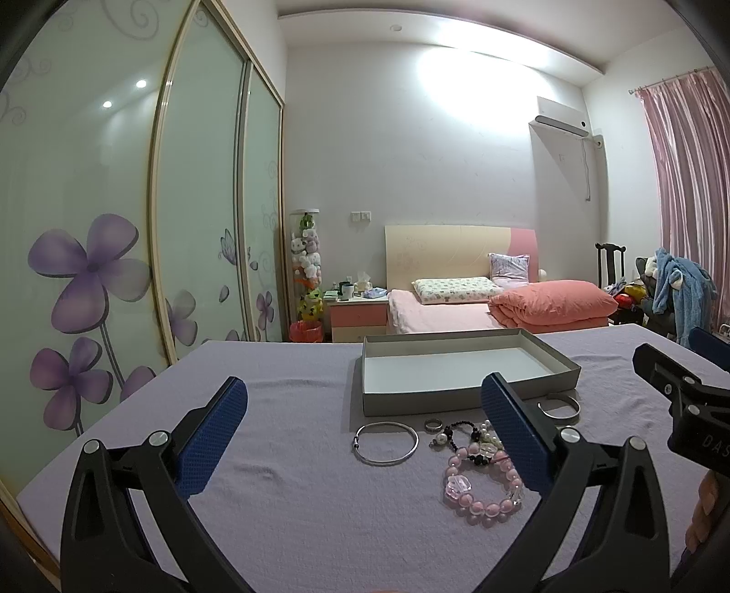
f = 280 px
How much distance lies between the pink quilt at pixel (552, 304) and the small nightstand at pixel (358, 319), point to point in m? about 1.40 m
please estimate depth for the small nightstand at pixel (358, 319)
Answer in m. about 2.17 m
What is the true 3D distance from the bed at pixel (447, 315) to pixel (403, 58) in m? about 2.52 m
is the camera less than 3.4 m away from pixel (282, 173)
Return a boolean. true
How far back from the lens is pixel (258, 247) in m? about 1.82 m
Which sits further from the lens, the bed at pixel (447, 315) or the pink quilt at pixel (552, 304)? the bed
